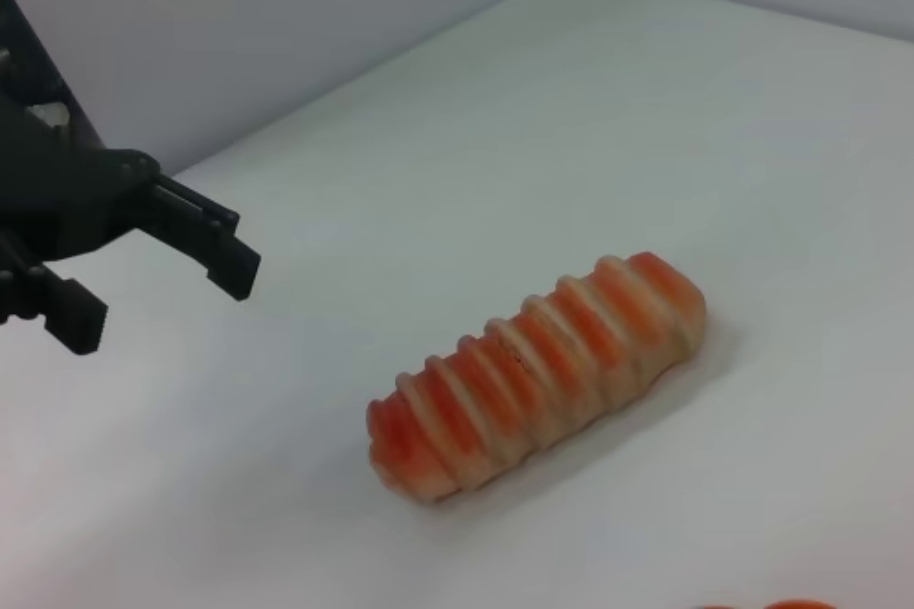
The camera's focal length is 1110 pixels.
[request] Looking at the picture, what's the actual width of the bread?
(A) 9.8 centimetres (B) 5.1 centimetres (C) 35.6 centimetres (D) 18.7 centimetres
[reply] B
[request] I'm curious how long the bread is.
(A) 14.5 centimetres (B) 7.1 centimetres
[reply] A
